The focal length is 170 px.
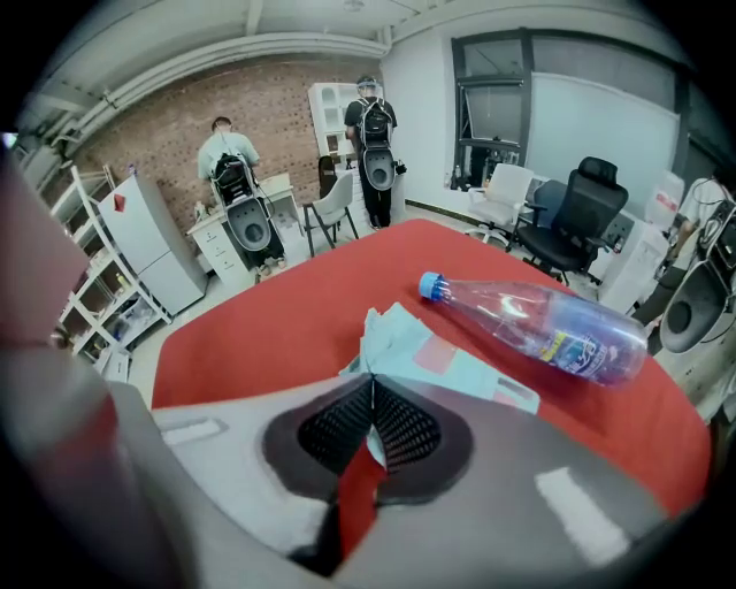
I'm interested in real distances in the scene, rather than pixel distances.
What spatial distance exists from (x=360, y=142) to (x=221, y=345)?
82.33 inches

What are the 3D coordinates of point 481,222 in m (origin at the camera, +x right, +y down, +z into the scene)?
(1.444, -0.873, 2.062)

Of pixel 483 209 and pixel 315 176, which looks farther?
pixel 315 176

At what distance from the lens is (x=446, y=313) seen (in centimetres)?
19.8

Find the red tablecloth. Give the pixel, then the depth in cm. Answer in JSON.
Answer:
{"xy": [259, 327], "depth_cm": 21.5}

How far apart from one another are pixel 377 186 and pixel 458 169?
4.675 feet

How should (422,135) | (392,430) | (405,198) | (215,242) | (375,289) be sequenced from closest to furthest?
(392,430), (375,289), (215,242), (422,135), (405,198)

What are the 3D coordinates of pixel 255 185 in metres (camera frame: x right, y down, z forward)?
(-1.022, -0.881, 1.220)

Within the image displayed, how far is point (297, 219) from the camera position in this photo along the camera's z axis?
1.988 metres

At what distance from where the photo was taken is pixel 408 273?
0.865 ft

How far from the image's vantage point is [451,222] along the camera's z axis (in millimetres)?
2242

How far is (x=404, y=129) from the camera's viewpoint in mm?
2116

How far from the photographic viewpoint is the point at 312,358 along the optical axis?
0.588 ft

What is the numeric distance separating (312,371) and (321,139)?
8.636 ft

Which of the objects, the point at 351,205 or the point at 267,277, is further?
the point at 351,205

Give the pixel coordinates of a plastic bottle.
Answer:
(553, 324)

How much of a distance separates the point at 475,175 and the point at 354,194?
1737 millimetres

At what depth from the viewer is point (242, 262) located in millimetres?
1723

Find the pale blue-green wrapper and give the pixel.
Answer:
[428, 352]

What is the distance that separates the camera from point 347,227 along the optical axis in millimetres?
2359
